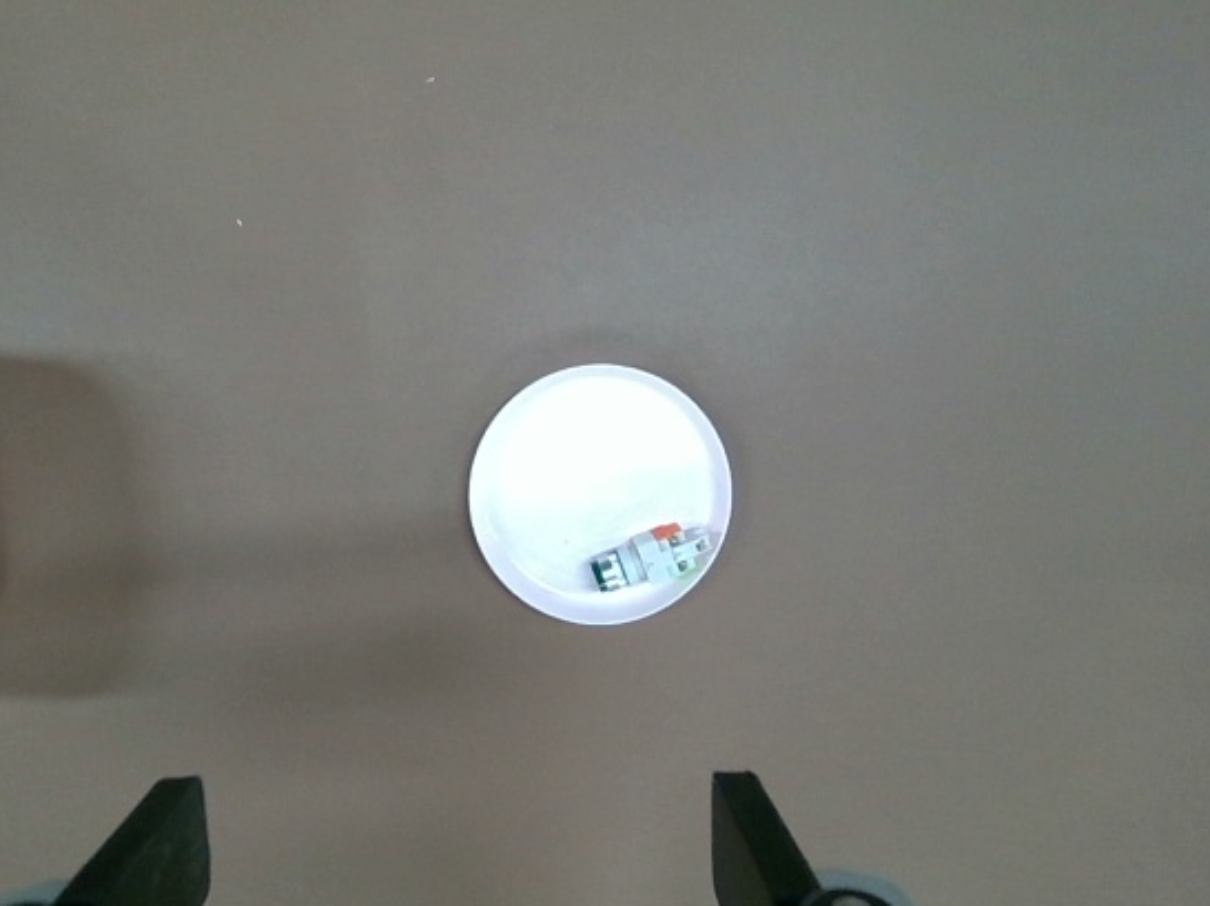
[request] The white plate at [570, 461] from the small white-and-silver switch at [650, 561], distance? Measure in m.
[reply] The white plate at [570, 461] and the small white-and-silver switch at [650, 561] are 0.091 m apart.
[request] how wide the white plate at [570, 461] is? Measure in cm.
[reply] Side to side, the width of the white plate at [570, 461] is about 18.7 cm.
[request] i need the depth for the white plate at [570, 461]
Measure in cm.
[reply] The distance from the camera to the white plate at [570, 461] is 61.6 cm.
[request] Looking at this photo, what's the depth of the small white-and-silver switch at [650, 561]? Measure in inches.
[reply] Relative to the camera, the small white-and-silver switch at [650, 561] sits at a depth of 23.3 in.
